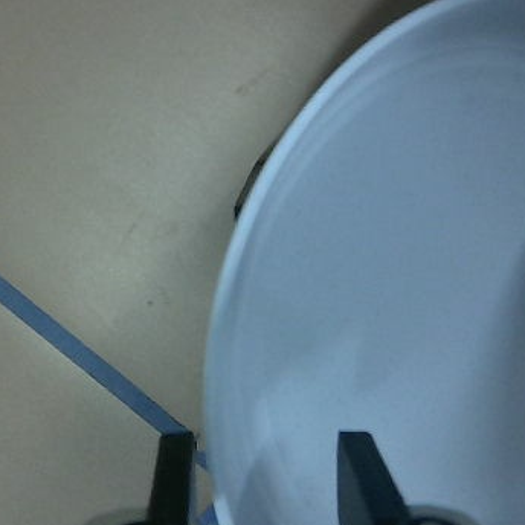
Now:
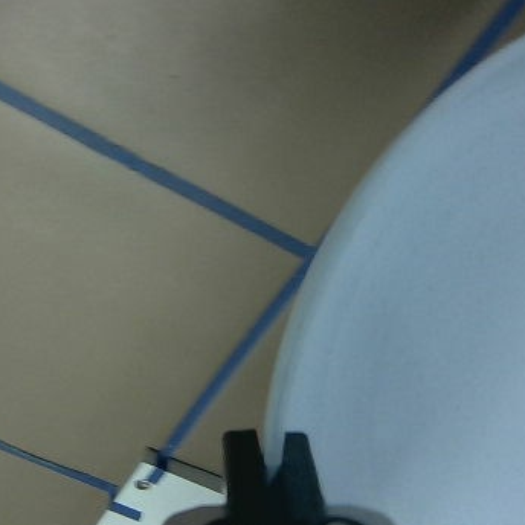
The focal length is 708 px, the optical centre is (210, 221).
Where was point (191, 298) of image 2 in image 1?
out of view
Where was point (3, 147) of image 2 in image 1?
out of view
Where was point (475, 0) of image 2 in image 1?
out of view
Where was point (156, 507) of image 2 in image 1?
out of view
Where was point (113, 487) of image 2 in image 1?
out of view
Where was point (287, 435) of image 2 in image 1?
on the gripper
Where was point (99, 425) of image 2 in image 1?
out of view
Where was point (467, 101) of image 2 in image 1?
moved
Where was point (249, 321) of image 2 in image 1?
out of view
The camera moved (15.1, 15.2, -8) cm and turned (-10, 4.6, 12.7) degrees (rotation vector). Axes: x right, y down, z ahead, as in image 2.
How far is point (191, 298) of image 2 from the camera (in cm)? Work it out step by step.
Match in image 1: out of view, so can't triangulate
Estimated depth ≈ 44.0 cm
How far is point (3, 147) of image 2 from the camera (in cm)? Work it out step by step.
Match in image 1: out of view, so can't triangulate
Estimated depth ≈ 39.7 cm
